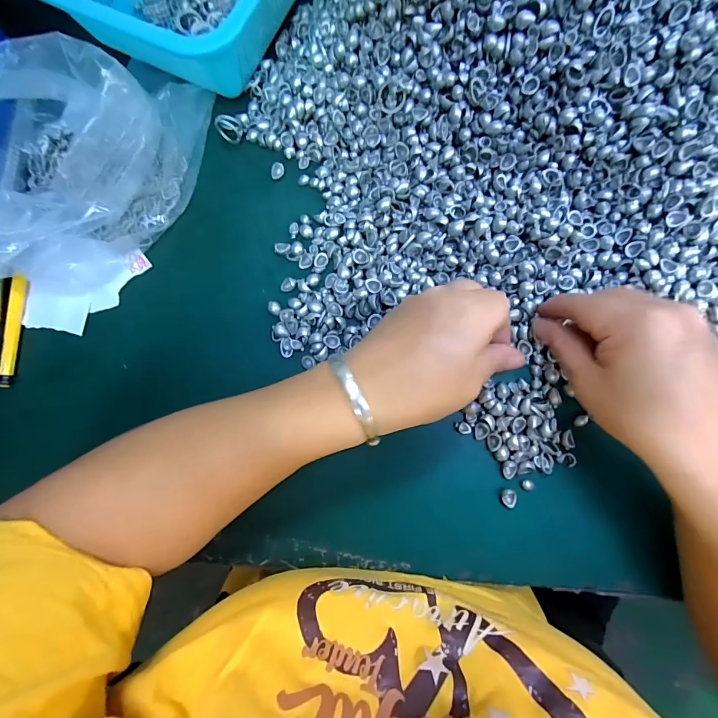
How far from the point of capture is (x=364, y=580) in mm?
212

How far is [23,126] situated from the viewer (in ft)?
0.969

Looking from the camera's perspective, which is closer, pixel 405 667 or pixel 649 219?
pixel 405 667

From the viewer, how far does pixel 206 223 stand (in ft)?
0.975

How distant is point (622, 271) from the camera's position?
0.269 meters

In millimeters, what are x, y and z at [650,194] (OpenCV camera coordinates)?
(200, -113, 256)

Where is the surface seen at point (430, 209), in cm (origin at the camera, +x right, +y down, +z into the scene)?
(5.3, -11.1, 27.6)

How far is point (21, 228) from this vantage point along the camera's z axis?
25.1cm

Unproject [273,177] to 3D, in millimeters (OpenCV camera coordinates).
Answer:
(-68, -145, 297)

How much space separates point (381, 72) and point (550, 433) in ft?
0.957

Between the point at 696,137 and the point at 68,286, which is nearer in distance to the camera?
the point at 696,137

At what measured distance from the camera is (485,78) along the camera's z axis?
0.262 meters

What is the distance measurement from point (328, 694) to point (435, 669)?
0.184 feet

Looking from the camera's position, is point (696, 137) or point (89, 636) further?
point (696, 137)

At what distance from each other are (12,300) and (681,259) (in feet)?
1.621

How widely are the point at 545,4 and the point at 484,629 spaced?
0.381 meters

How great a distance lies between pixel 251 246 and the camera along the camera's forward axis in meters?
0.291

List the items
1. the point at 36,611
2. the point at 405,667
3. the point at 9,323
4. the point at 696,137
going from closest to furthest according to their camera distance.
1. the point at 36,611
2. the point at 405,667
3. the point at 696,137
4. the point at 9,323

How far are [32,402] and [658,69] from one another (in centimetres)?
50.4

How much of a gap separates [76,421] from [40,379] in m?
0.050

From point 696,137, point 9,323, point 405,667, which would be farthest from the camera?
point 9,323

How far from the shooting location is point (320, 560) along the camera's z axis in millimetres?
262

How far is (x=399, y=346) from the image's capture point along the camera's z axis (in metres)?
0.190
